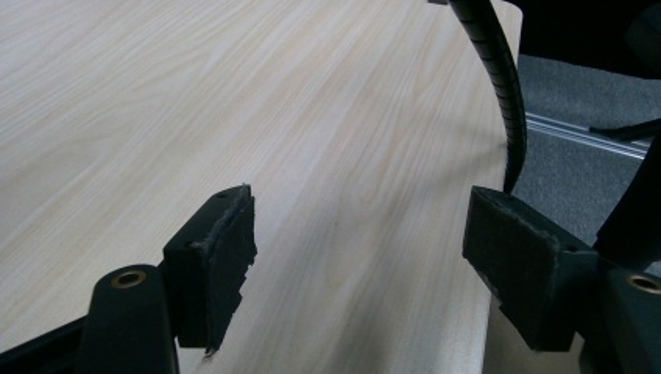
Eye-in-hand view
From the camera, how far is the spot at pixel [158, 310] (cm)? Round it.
I'd say 6cm.
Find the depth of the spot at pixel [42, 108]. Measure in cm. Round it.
The spot at pixel [42, 108] sits about 23cm away.
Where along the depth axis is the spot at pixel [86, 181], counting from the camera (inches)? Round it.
Roughly 8in.
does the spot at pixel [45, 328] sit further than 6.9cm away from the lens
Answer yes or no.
Yes.
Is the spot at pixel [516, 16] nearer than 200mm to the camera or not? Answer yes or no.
No.
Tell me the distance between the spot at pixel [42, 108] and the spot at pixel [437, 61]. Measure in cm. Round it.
The distance is about 29cm.
